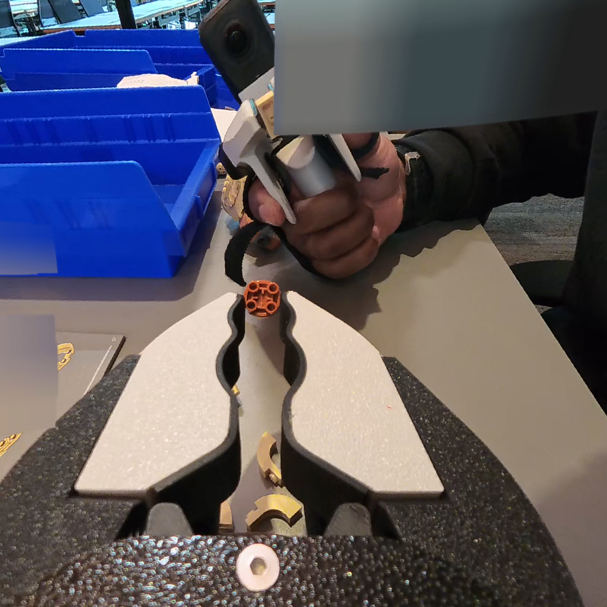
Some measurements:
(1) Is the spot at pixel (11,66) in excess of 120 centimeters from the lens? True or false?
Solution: False.
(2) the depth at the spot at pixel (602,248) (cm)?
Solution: 25.5 centimeters.
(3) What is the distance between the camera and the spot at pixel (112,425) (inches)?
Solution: 2.7 inches.
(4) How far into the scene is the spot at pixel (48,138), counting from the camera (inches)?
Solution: 15.5 inches.
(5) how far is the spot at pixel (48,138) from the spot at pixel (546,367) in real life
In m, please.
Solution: 0.532 meters.
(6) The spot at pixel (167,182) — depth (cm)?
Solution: 43.3 centimeters.
